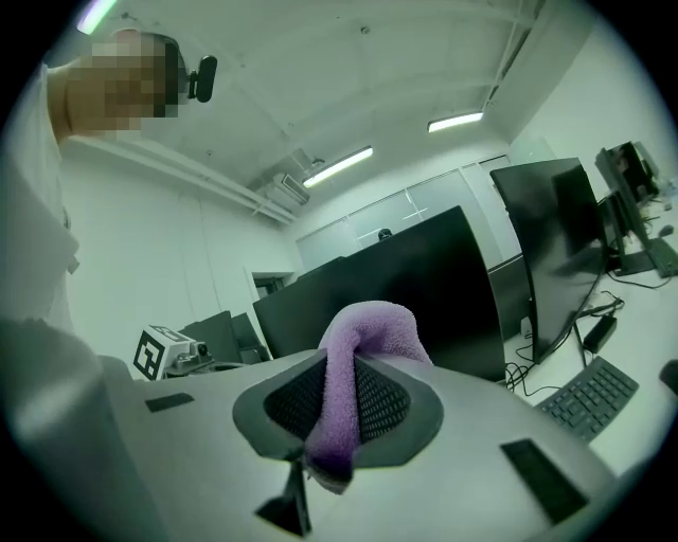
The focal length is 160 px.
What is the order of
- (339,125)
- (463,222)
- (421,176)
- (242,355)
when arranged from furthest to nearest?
(421,176) → (339,125) → (242,355) → (463,222)

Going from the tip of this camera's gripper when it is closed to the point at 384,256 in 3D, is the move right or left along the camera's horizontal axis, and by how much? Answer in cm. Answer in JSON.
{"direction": "right", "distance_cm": 8.1}

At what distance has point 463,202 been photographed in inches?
93.24

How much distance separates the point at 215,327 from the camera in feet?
1.448

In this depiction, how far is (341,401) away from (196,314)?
1820 millimetres

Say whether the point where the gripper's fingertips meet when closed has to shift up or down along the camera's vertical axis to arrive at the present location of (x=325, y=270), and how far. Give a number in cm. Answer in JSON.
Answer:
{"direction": "up", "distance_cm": 5.1}

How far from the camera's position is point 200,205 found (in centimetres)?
163.4

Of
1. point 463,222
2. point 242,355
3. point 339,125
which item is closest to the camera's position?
point 463,222

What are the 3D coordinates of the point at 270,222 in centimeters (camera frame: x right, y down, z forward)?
(-143.6, -98.2, 313.2)

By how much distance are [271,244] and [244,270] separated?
0.993 metres

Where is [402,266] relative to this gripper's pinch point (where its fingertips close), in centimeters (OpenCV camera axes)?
(10.8, -5.9, 14.1)

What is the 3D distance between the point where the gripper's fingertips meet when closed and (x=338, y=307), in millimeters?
200

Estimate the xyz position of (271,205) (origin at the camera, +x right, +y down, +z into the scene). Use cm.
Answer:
(-115.9, -109.6, 252.4)

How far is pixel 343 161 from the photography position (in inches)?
84.91

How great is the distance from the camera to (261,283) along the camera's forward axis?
270.1 cm

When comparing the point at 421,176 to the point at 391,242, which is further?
the point at 421,176

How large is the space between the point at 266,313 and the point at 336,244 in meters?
2.730

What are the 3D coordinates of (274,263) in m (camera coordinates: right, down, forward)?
(-1.167, -0.120, 2.784)

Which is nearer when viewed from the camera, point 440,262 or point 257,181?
point 440,262

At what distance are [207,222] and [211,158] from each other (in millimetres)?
1051

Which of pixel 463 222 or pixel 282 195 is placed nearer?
pixel 463 222

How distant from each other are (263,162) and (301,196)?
95.4cm

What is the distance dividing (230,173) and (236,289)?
197.8 cm

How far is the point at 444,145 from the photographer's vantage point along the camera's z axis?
237.1 cm

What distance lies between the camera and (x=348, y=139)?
254.2cm

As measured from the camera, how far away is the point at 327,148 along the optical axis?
262.2 cm

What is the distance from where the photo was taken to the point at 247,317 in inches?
33.91
